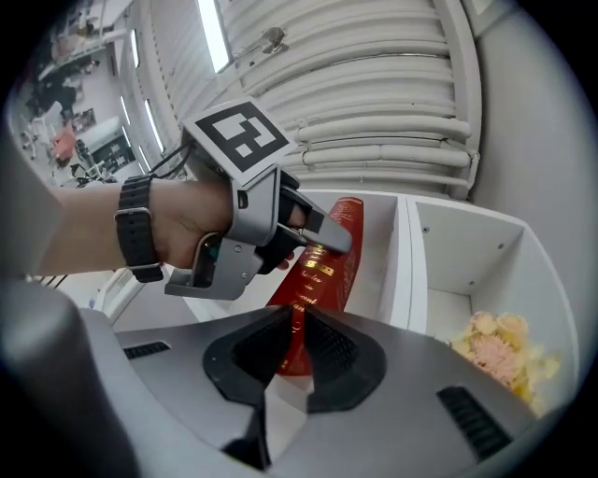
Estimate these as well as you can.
Depth reading at the book seen at (x=321, y=272)? Tell me briefly. 0.138 metres from the camera.
Give the depth of the spot at pixel (x=398, y=124) relative to the camera. Tell me briefly. Looks like 0.488 metres.
Is the spot at pixel (x=212, y=157) nearer the camera than the spot at pixel (x=327, y=193) is? Yes or no? yes
Which would the camera see as farther away: the spot at pixel (x=220, y=256) or the spot at pixel (x=420, y=214)? Answer in a sentence. The spot at pixel (x=420, y=214) is further away.
What's the range from the camera to the spot at pixel (x=259, y=185)? Answer in a sentence. Its depth is about 0.104 metres.
